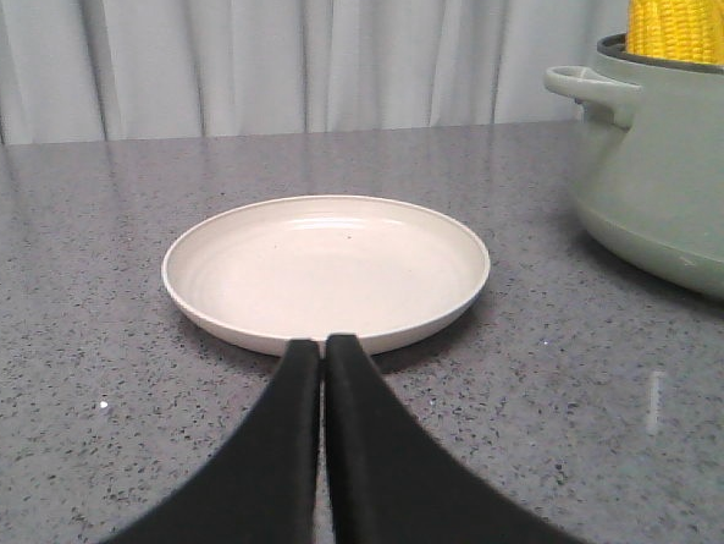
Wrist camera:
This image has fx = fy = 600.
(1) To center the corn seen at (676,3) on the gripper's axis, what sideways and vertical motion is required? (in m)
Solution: Right: 0.222 meters, up: 0.062 meters
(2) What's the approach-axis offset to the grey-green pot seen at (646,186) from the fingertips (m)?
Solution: Approx. 0.224 meters
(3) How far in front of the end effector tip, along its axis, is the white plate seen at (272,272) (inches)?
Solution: Approx. 10.0 inches
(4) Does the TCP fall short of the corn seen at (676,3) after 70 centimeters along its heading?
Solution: No
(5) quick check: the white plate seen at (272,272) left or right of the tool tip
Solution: Left
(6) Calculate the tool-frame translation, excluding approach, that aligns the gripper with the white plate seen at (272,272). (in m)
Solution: Left: 0.026 meters, down: 0.100 meters
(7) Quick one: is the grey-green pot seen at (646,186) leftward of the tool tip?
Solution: No
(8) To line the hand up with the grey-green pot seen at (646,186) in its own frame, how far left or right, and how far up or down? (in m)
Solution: Right: 0.188 meters, down: 0.034 meters
